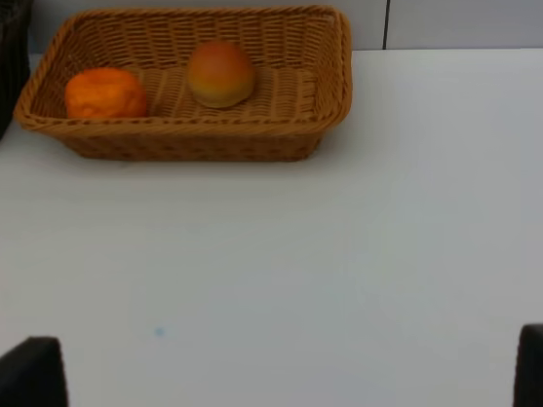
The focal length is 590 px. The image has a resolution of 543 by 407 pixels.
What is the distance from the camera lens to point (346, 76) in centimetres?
52.2

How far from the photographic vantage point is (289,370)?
39.9cm

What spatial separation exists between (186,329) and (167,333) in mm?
14

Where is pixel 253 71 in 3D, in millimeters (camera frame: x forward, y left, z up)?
(587, 17, 131)

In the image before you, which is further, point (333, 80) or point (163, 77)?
point (163, 77)

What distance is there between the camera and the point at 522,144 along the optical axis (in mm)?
538

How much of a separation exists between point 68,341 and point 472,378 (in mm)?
282

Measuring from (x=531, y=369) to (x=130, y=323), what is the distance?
0.361 m

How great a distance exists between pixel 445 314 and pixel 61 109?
0.390 meters

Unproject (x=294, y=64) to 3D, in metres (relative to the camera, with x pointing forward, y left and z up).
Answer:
(0.628, -0.025, 0.148)

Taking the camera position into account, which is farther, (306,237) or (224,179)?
(224,179)

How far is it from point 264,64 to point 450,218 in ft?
0.881

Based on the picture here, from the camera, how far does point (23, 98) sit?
1.701 feet

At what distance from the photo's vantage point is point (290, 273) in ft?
1.496

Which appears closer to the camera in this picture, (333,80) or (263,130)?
(263,130)

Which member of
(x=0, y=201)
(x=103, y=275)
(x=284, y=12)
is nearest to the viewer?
(x=103, y=275)

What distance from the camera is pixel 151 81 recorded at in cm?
62.8

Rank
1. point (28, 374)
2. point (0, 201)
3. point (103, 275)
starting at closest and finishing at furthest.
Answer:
point (28, 374)
point (103, 275)
point (0, 201)

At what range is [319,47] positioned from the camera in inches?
23.99

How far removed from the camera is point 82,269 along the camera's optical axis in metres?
0.471

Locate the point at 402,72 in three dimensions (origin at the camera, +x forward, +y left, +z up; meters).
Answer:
(0.626, -0.138, 0.138)

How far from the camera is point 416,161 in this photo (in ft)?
1.748

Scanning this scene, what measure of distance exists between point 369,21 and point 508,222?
0.274 metres
